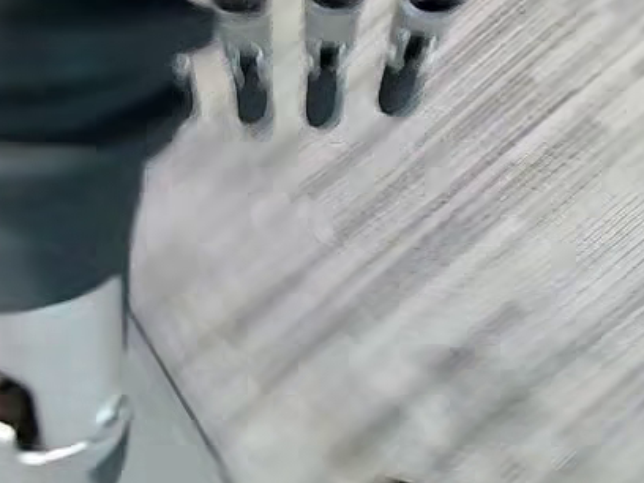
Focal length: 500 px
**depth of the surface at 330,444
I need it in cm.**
61.3 cm

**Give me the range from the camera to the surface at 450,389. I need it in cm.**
59.6 cm

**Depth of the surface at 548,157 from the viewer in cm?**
62.4 cm

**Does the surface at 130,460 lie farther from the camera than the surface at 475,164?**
No

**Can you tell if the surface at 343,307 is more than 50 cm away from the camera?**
Yes

